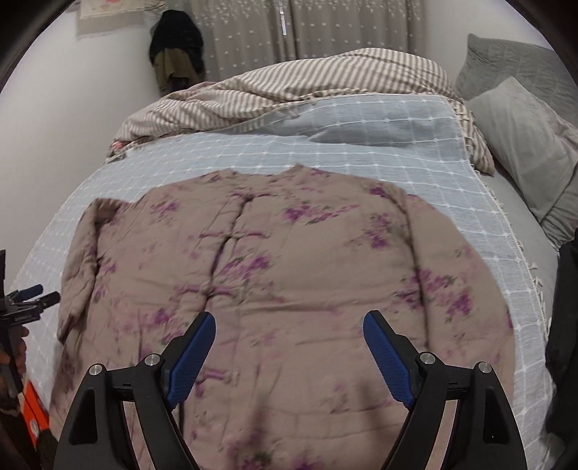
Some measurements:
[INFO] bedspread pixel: <379, 144>
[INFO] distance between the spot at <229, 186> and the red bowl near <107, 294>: can't see any red bowl
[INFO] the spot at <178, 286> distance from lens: 11 in
